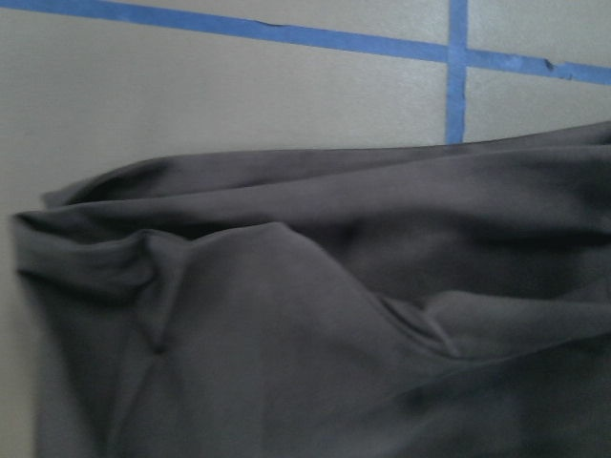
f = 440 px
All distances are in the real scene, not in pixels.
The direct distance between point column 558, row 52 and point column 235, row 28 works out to 0.17 meters.
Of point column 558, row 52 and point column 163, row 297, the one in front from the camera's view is point column 163, row 297.
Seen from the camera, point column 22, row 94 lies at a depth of 0.20 meters.
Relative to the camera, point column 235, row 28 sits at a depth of 0.22 meters.
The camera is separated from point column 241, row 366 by 0.18 meters.
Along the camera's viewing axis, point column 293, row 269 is 0.18 meters out.
